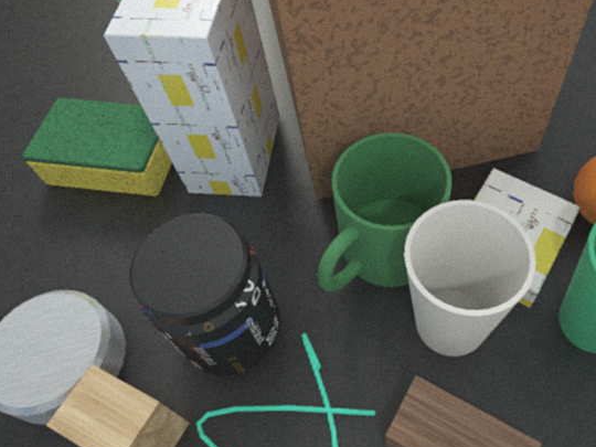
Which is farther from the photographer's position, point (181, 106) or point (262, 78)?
point (262, 78)

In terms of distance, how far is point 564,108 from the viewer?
47.5cm

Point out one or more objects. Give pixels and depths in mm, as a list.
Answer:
- sponge (98, 148): 468 mm
- mug (381, 195): 441 mm
- cup (466, 273): 374 mm

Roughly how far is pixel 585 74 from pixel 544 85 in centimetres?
14.8

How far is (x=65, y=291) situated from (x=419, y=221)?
0.26 m

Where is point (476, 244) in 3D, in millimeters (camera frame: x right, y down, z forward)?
(116, 14, 345)

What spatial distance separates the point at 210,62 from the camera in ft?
1.13

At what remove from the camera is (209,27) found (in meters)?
0.33

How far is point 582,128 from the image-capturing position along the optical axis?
1.513ft

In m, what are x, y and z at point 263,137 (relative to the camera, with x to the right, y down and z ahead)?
(-0.029, -0.073, 0.463)

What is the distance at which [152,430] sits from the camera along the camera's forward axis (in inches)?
13.38

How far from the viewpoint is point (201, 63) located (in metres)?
0.35

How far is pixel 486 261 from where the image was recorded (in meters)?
0.35

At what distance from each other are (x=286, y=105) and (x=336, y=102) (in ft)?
0.53

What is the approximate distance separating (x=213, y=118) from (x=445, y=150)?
0.18 m

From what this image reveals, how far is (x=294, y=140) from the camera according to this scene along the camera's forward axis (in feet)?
1.63
